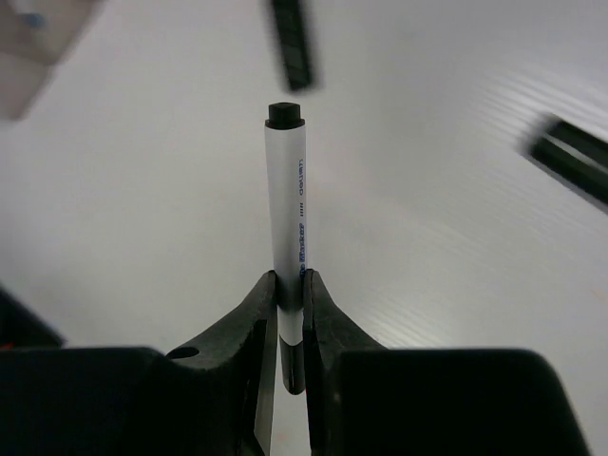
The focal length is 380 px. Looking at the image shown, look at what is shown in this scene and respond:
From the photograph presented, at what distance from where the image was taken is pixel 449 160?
0.763 ft

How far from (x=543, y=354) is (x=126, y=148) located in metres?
0.350

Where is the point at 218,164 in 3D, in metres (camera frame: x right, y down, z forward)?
(-0.068, -0.052, 0.294)

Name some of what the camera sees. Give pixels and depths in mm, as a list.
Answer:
- white pen (285,190): 120 mm

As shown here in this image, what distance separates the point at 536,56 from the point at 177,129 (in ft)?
0.834

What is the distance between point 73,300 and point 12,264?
3.69 inches

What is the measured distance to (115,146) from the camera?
1.085 ft

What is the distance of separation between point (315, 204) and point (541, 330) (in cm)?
16.3

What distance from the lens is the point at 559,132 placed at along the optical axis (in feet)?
0.676

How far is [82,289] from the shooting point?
36.4 centimetres

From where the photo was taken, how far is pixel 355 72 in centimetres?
24.7

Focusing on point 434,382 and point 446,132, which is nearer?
point 434,382

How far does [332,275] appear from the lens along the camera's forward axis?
10.62 inches

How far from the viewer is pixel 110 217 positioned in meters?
0.341

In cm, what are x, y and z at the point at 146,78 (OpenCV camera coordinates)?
(-13.3, -12.7, 31.0)

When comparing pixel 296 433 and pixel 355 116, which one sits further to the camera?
pixel 296 433

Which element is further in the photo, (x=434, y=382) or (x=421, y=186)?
(x=421, y=186)

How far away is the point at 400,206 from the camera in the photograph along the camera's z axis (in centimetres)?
24.7
